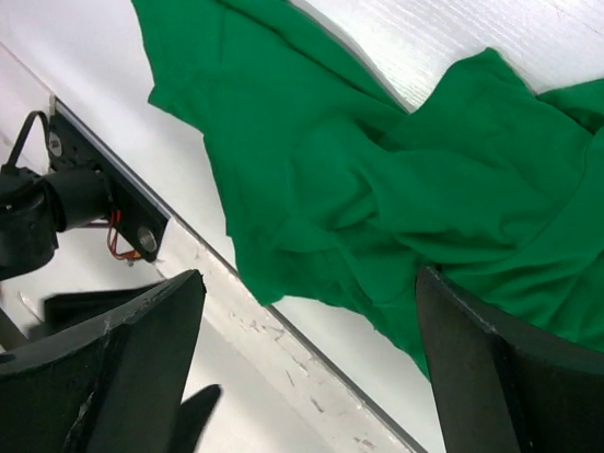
What depth does the camera see the point at (322,22) at?
Approximately 11.0 in.
Depth reading at the point at (184,106)?
Approximately 14.5 in.
From the camera, how far is the point at (368,358)?
Approximately 14.4 in.
What depth does the camera see the point at (496,84) at?
Approximately 8.8 in.
